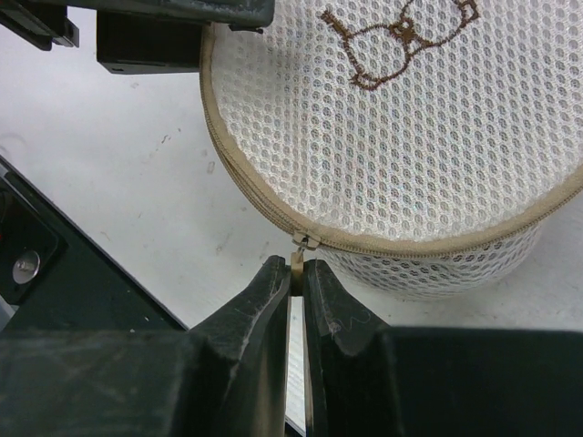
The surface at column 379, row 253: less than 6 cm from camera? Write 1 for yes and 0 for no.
0

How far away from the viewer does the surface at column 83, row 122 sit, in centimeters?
40.4 cm

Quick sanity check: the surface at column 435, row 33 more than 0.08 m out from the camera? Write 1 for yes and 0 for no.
1

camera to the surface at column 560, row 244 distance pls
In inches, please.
8.8 in

